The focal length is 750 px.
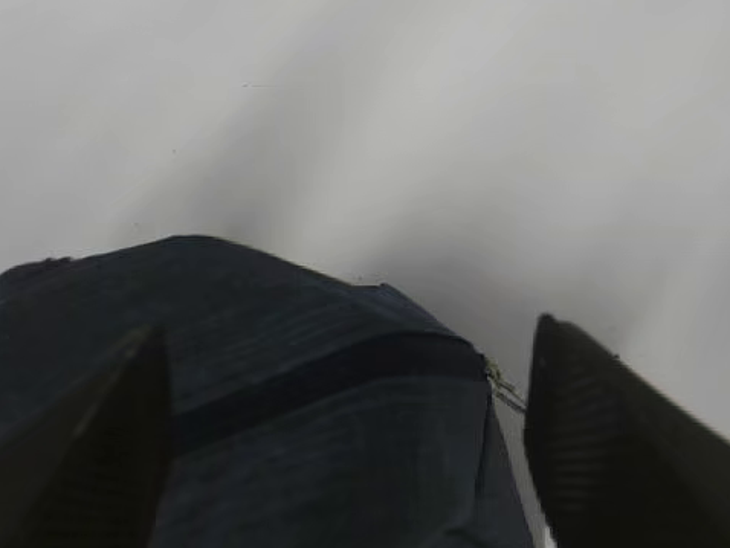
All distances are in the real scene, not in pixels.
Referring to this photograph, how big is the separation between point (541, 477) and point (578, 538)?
14 mm

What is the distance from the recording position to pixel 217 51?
43.8 centimetres

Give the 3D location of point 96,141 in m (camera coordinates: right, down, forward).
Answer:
(-0.161, -0.080, 0.446)

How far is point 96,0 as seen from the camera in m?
0.491

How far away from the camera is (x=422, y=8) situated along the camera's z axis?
401 mm

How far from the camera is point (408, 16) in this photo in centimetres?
40.2

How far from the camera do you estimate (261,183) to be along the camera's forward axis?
39.9cm

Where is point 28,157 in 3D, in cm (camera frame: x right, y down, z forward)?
(-20.9, -7.2, 46.2)

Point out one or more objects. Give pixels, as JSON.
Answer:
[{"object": "lunch bag", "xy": [261, 415]}]

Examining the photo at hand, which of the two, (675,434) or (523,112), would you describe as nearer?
(675,434)

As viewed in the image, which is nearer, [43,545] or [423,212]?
[43,545]

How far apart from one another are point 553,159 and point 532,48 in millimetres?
64

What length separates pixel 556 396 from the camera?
0.355 feet

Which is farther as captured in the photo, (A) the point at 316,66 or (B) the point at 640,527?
(A) the point at 316,66

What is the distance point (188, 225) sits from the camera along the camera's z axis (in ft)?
1.332

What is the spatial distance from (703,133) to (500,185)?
0.090m

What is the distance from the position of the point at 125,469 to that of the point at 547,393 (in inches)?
2.35

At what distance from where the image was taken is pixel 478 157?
1.185ft
